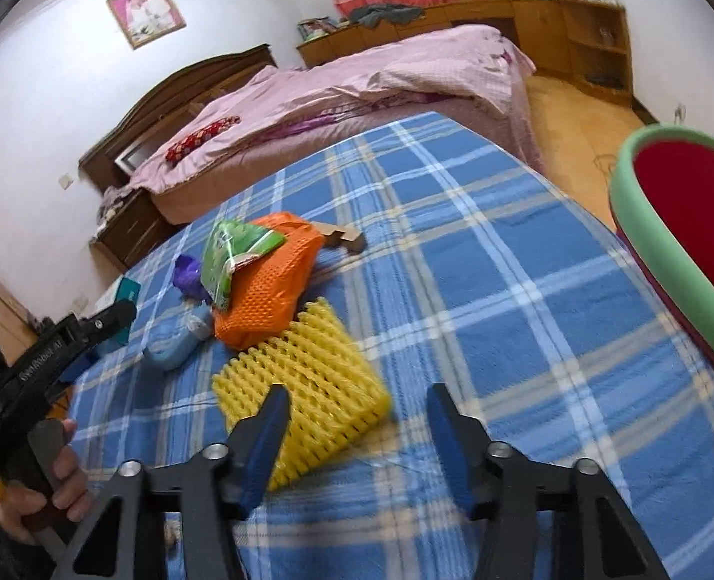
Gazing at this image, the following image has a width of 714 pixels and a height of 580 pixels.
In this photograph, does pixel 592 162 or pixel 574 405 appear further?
pixel 592 162

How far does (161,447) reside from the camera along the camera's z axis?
157 millimetres

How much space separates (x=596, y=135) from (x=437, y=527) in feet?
6.13

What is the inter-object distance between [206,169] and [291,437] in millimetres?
1320

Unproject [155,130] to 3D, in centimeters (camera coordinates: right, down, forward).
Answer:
(-141.0, -114.9, 162.7)

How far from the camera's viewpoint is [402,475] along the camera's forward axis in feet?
0.34

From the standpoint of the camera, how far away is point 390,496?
0.331 feet

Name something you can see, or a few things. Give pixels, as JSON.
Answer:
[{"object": "yellow net", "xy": [303, 370]}, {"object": "bin", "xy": [689, 249]}]

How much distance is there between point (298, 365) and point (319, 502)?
0.07 m

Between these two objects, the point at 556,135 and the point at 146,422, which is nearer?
the point at 146,422

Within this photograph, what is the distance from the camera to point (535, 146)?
0.61 metres

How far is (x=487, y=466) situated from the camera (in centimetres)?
6.6

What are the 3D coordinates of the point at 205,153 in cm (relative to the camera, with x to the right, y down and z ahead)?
(-66.4, -60.9, 115.2)

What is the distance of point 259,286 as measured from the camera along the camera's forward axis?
0.557ft

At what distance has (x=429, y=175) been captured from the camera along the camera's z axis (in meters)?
0.23

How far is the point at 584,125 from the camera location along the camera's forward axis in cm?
122.3

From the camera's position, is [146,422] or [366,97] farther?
[366,97]

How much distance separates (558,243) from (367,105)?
0.76 metres
